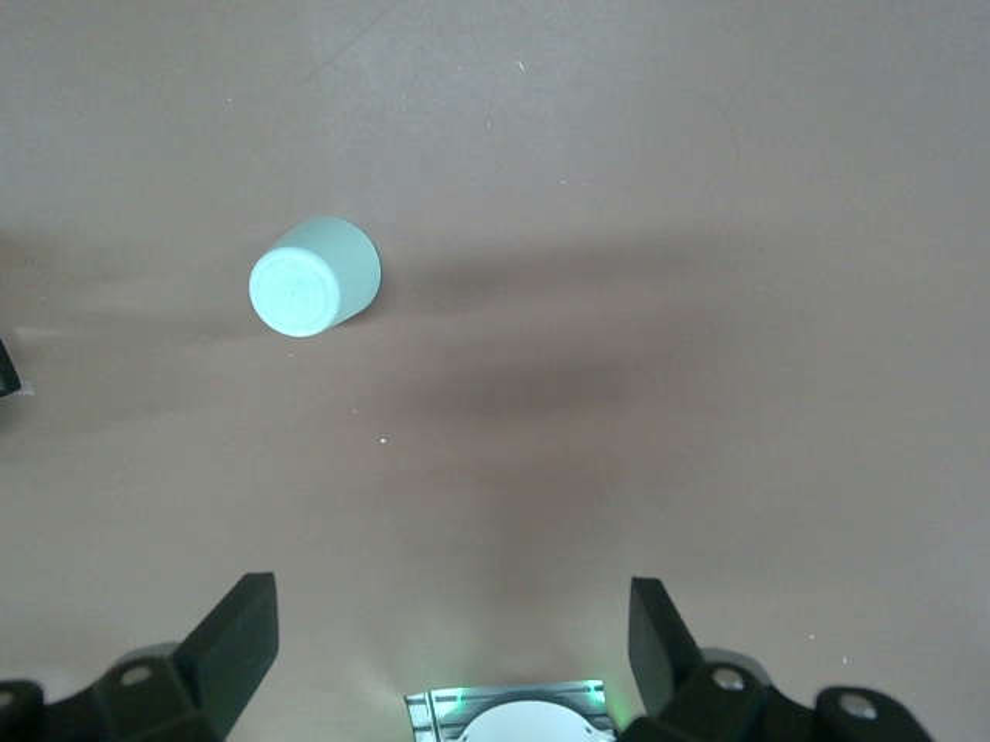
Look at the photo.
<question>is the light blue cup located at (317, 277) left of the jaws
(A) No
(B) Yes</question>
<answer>B</answer>
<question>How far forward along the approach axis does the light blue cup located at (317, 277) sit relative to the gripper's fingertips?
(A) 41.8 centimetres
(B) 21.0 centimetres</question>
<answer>B</answer>
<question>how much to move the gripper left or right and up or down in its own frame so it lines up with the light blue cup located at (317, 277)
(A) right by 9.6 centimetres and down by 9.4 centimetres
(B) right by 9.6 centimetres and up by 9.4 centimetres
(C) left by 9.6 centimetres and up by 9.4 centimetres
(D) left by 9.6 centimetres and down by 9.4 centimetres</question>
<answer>C</answer>
